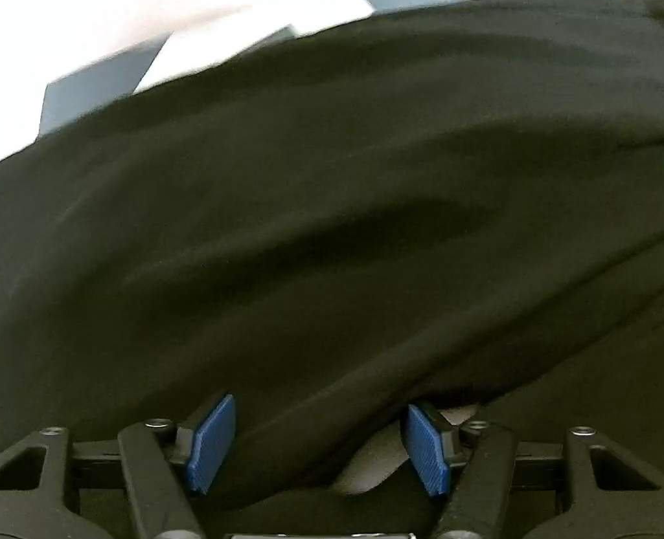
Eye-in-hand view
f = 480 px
Pixel [53, 269] is at a depth of 7.1 inches.
Of the white-and-blue patterned table near [89, 87] and pixel [121, 265], the one farther from the camera is the white-and-blue patterned table near [89, 87].
Of pixel [102, 119] and pixel [295, 252], the one in front from the camera's view is pixel [295, 252].
The distance of the white-and-blue patterned table near [89, 87] from pixel [413, 46] is about 8.6 inches.
The z-distance from the camera to pixel [413, 46] is 9.8 inches.
The distance from the camera to pixel [149, 187] is 8.1 inches.
Pixel [177, 110] has a depth from the camera of 9.3 inches.
